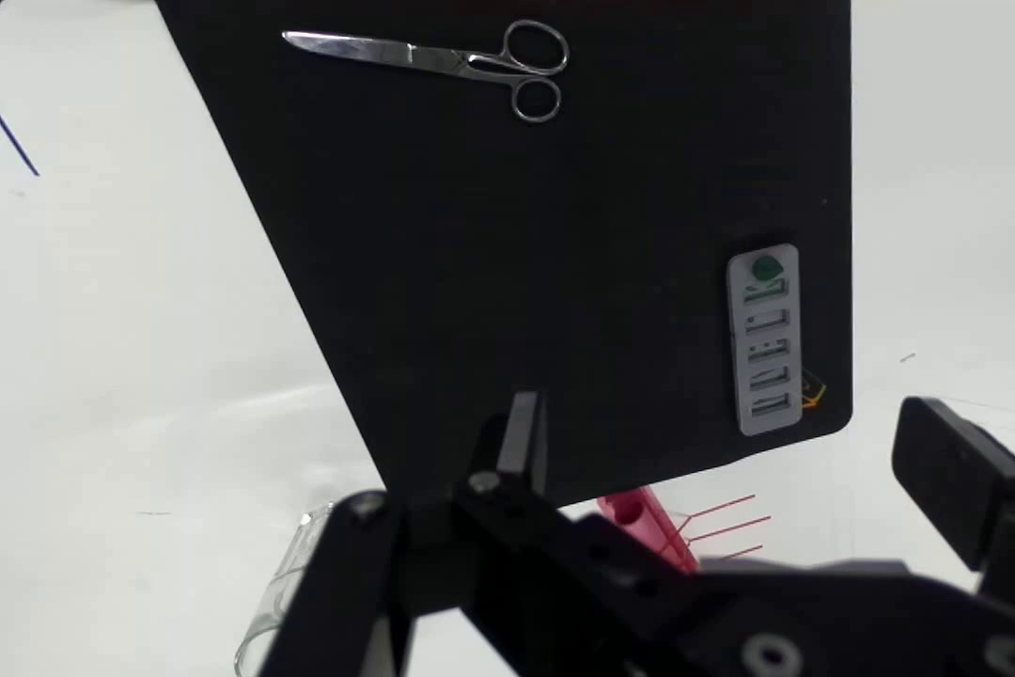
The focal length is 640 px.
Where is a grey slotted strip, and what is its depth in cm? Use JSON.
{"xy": [766, 338], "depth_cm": 46.8}
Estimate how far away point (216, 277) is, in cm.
40.1
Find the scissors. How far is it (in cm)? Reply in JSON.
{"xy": [432, 59], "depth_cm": 36.2}
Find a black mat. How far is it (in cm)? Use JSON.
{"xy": [565, 235], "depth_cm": 41.9}
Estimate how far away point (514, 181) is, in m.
0.399
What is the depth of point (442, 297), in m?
0.426
